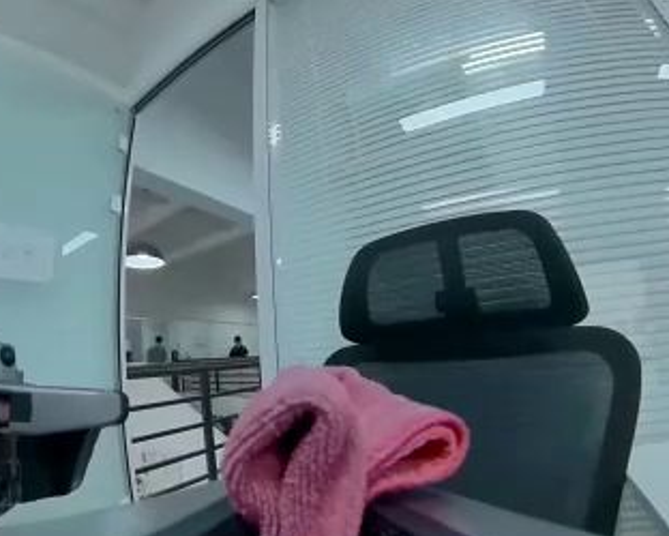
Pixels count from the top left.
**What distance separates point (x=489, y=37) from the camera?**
Point (x=489, y=37) sits about 26.9 inches away.

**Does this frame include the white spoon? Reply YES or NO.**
NO

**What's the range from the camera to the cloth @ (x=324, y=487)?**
2.7 inches from the camera.

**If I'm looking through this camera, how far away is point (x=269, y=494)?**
The depth is 2.7 inches.

